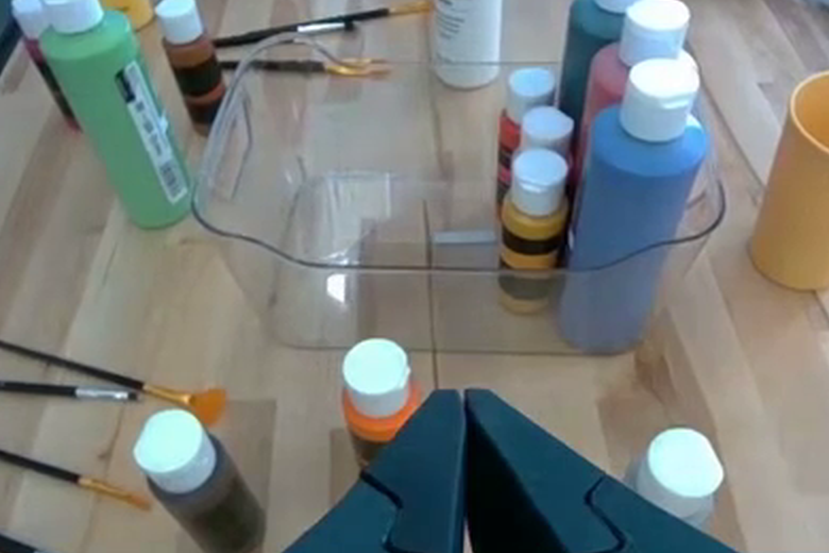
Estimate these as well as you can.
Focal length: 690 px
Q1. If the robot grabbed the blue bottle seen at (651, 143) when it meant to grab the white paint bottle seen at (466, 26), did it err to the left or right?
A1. right

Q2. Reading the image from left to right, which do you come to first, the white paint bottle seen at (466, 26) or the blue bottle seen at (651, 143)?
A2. the white paint bottle

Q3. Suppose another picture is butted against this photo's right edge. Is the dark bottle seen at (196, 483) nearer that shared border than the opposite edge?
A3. no

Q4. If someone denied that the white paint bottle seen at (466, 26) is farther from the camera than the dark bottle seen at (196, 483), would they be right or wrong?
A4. wrong

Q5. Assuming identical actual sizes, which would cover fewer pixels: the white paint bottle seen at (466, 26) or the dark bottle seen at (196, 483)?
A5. the white paint bottle

